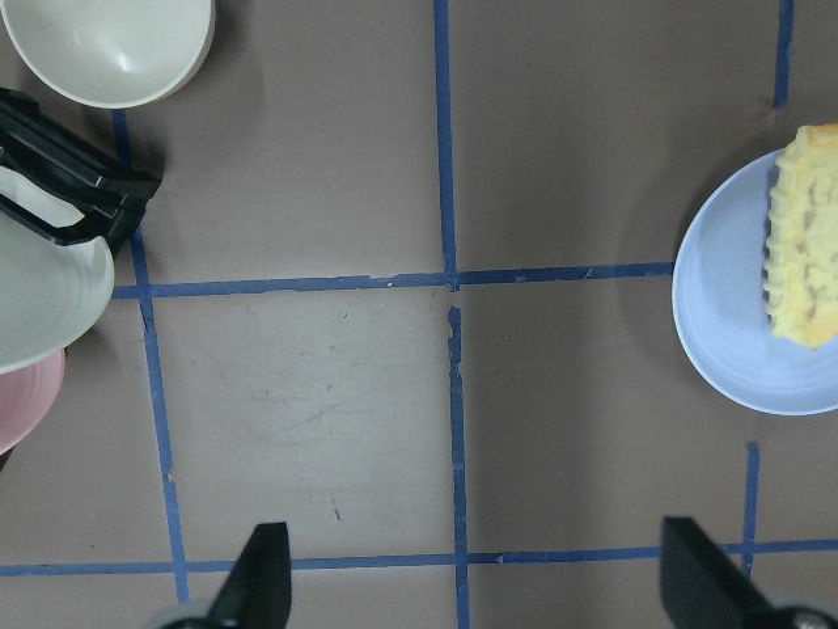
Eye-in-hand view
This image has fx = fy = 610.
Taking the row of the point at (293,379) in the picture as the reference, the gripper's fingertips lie below it.
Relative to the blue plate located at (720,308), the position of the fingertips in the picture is lower.
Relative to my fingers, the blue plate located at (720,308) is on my right.
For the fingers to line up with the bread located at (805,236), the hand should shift 10 inches to the right.
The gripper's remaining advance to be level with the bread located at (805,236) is 11 inches.
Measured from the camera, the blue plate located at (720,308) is 18 inches away.
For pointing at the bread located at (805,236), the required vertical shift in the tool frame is up.
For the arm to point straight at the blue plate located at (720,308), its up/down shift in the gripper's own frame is 1 inch up.
